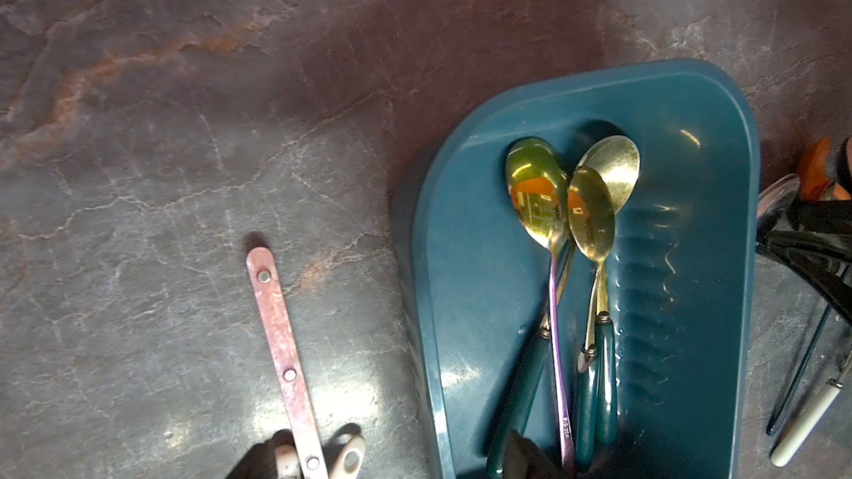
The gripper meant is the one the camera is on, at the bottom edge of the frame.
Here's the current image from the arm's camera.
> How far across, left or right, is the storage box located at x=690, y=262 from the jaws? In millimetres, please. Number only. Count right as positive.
160
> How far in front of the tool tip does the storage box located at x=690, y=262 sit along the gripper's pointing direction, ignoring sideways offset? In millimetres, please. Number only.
114
